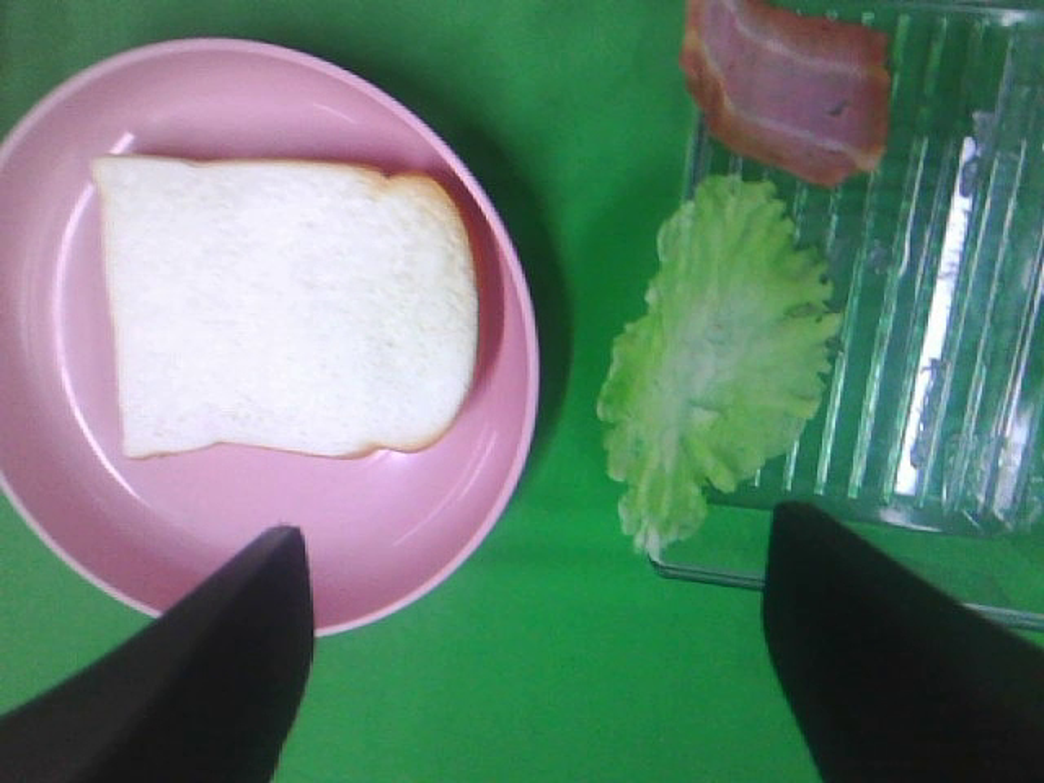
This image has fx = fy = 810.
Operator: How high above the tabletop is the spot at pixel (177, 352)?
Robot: 31 millimetres
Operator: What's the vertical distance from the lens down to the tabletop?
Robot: 288 millimetres
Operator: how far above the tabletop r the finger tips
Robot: 177 millimetres
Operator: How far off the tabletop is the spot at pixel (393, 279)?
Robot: 31 millimetres
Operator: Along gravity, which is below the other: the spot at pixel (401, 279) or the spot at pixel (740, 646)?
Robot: the spot at pixel (740, 646)
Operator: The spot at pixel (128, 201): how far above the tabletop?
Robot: 27 millimetres
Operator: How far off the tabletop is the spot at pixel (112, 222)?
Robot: 27 millimetres
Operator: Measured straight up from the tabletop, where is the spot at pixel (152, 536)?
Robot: 19 millimetres
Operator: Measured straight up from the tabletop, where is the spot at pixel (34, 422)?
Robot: 20 millimetres
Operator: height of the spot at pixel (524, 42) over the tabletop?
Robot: 0 millimetres
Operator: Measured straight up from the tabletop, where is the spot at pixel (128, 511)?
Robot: 18 millimetres
